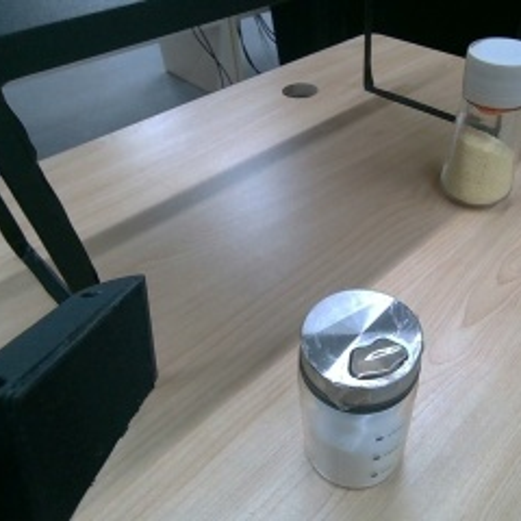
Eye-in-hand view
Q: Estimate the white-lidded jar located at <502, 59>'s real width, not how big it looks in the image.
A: My estimate is 60 millimeters.
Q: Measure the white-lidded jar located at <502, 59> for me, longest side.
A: Looks like 179 millimeters.
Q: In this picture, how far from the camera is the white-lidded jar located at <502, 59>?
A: About 464 millimeters.
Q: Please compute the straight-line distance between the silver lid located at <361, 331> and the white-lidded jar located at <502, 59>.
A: 346 millimeters or so.
